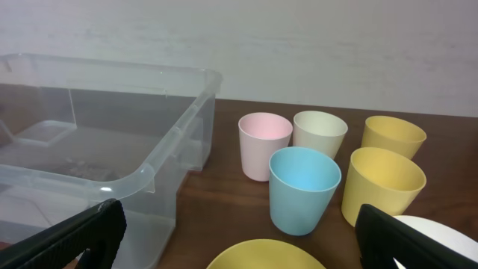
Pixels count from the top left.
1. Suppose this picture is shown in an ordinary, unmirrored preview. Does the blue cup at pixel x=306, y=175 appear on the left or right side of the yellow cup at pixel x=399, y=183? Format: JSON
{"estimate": "left"}
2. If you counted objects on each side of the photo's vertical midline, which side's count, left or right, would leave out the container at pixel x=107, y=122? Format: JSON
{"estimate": "right"}
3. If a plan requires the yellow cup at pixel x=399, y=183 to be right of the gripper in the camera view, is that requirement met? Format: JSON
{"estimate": "yes"}
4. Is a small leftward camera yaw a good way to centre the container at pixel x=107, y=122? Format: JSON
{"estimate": "yes"}
